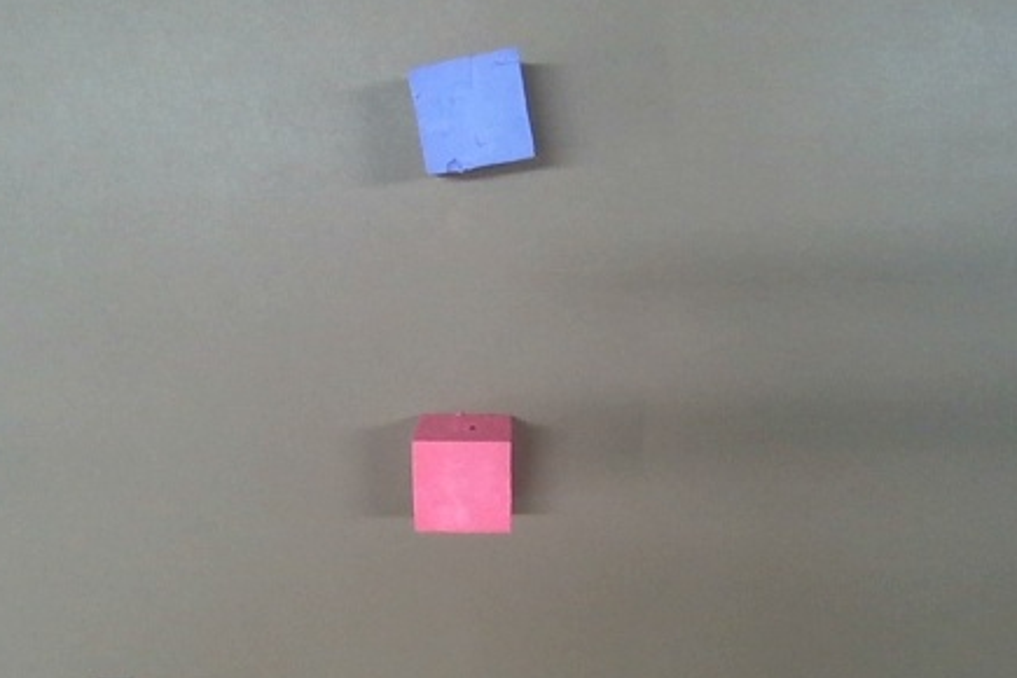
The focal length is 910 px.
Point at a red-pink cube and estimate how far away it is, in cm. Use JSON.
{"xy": [464, 452], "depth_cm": 54.9}
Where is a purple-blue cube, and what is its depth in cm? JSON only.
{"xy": [468, 97], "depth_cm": 49.8}
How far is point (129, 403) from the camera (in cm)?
60.7
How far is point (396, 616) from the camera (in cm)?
63.6
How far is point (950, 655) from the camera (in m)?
0.63
